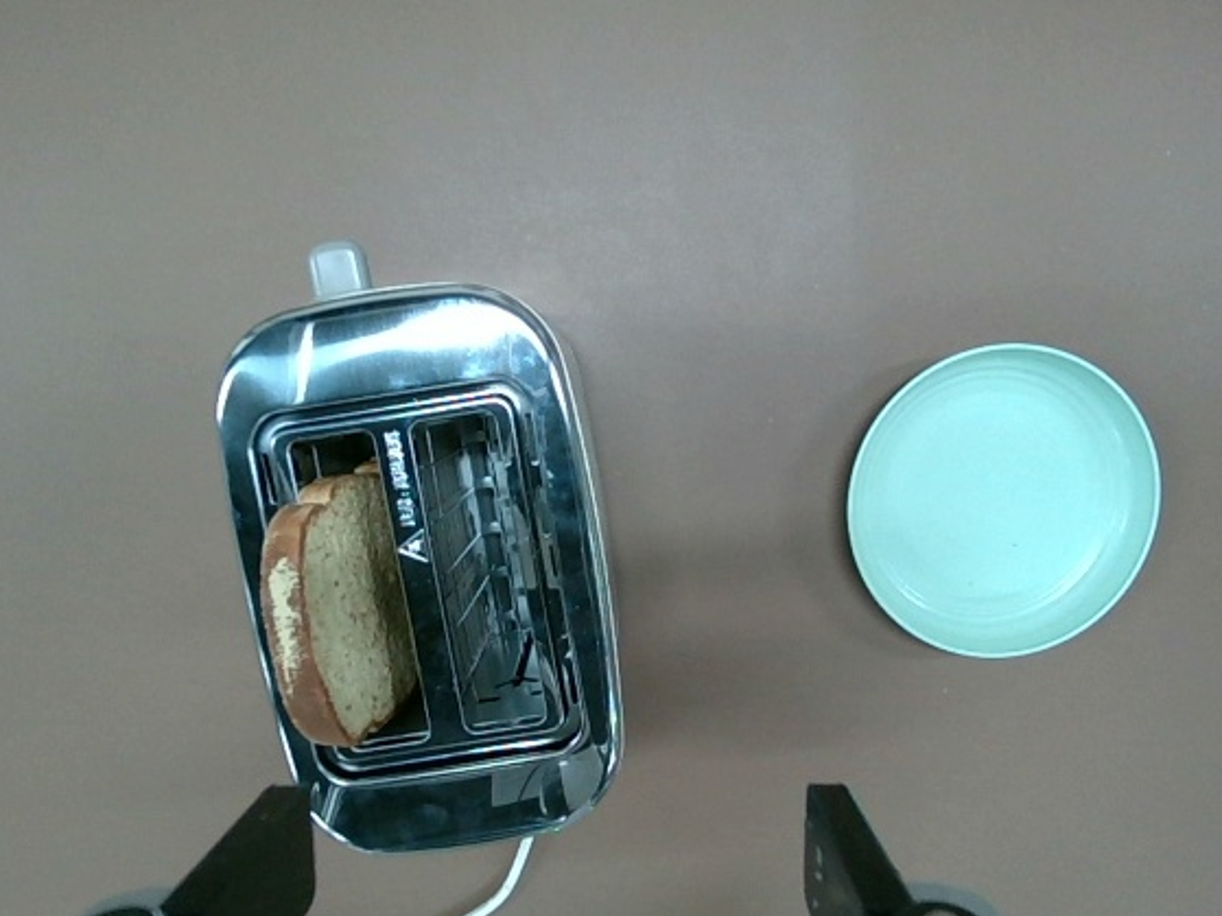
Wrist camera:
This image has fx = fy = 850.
[request] To tow the plate @ [1004, 506] toward the nearer side edge of the picture, do you pull it right?
[reply] yes
[request] To look directly at the plate @ [1004, 506], should a person facing the camera head-on turn right or left?
[reply] left
